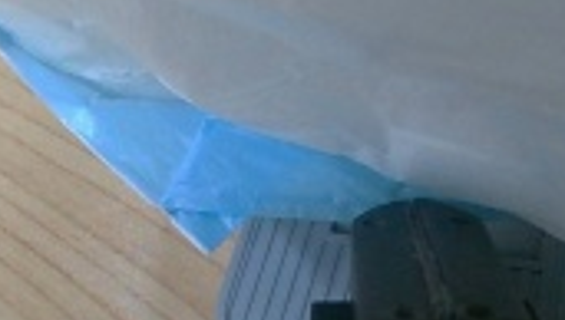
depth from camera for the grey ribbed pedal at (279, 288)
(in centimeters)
11.0 cm.
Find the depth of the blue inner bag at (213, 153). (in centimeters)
10.4 cm.
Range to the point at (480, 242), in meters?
0.088 m.
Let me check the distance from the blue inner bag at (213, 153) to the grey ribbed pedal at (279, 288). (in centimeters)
2.4 cm.
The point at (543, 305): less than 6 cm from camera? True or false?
False.
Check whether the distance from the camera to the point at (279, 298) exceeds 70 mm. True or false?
True.
